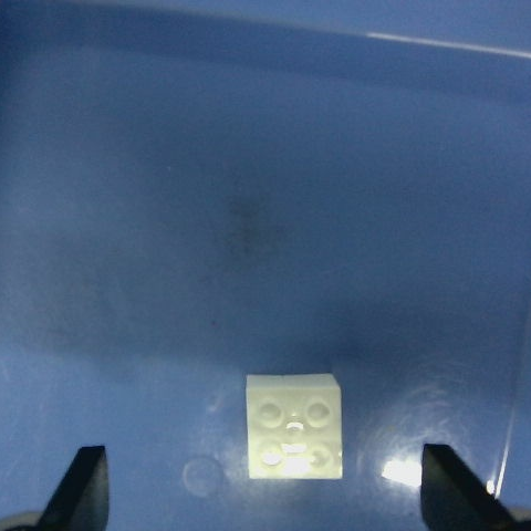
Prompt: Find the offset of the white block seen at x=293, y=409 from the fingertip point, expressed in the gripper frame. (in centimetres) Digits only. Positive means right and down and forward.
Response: (1.0, -0.9, 1.2)

